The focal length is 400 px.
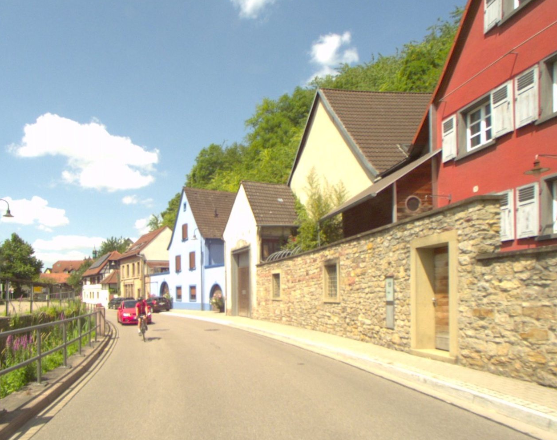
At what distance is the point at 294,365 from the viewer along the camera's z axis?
898 centimetres

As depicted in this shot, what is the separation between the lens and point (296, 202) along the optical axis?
81.3 ft

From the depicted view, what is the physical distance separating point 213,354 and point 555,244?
313 inches

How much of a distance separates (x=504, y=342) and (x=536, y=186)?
15.0 feet

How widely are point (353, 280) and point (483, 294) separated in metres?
4.92

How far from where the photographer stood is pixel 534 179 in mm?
9299

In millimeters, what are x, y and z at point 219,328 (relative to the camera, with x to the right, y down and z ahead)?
(-2934, 5129, 18812)

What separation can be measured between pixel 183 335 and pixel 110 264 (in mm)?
54366

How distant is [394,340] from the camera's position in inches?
376

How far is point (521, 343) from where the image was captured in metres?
6.41

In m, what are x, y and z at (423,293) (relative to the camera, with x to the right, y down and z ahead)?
(2.88, 1.57, 8.93)

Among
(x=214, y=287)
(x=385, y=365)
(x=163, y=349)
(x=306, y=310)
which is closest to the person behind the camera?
(x=385, y=365)

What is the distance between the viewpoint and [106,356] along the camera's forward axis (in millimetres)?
10604

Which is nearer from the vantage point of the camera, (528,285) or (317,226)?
(528,285)

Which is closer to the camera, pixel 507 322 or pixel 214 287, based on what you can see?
pixel 507 322

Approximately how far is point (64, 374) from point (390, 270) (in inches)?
301

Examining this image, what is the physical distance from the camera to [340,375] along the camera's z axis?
7.93 m

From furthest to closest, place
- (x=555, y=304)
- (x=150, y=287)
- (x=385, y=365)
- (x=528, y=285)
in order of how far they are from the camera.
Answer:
(x=150, y=287)
(x=385, y=365)
(x=528, y=285)
(x=555, y=304)

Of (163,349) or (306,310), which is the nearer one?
(163,349)

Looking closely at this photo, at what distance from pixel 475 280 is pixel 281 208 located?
55.0 ft

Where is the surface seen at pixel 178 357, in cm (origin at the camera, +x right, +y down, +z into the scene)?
(-271, 365, 1014)

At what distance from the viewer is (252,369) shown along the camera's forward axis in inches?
337

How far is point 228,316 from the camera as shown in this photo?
1019 inches
